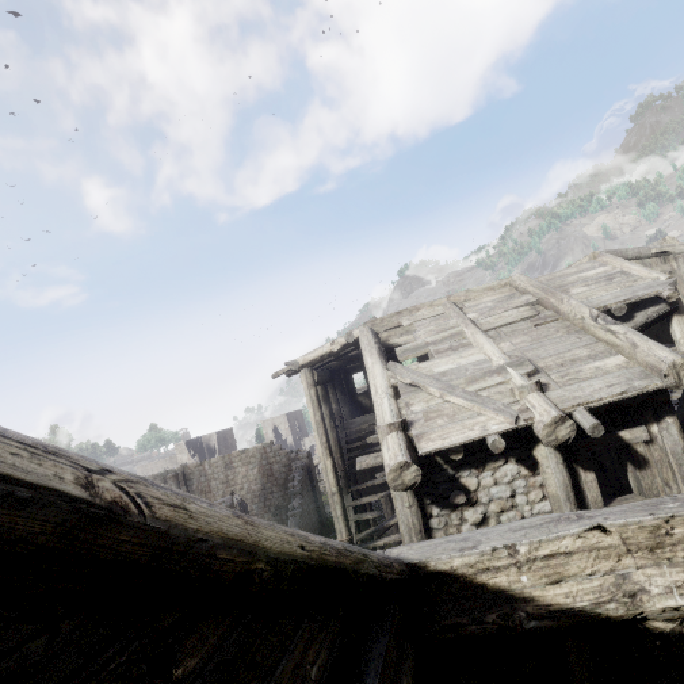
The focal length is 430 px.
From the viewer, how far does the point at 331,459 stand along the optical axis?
1271cm

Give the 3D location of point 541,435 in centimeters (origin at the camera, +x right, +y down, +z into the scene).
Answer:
(317, 149, 678)

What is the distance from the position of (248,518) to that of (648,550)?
10.8 feet

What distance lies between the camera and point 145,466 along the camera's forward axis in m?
68.9

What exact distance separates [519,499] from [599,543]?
168 inches

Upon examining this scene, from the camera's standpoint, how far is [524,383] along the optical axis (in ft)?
24.9

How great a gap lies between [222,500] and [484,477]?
13.7 m

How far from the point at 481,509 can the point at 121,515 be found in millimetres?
7363

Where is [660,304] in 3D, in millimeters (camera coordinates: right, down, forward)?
(7355, -864, 9827)

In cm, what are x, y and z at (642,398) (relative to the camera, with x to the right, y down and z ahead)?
(525, 100, 741)

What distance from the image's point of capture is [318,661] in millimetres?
2258

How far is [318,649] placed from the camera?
2.30 m

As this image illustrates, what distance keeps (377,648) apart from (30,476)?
2.55 meters

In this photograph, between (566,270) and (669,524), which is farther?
(566,270)

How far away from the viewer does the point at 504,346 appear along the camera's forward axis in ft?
31.1

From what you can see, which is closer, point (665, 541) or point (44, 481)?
point (44, 481)

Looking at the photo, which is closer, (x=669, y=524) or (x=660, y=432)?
(x=669, y=524)

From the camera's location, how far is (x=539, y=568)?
3527 mm

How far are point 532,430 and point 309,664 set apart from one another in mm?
5998

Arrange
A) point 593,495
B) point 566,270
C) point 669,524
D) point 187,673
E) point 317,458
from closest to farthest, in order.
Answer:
point 187,673 < point 669,524 < point 593,495 < point 566,270 < point 317,458

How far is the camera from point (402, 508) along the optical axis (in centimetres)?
746

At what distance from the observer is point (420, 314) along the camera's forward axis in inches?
489

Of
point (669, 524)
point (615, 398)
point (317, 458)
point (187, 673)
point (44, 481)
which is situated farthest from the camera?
point (317, 458)
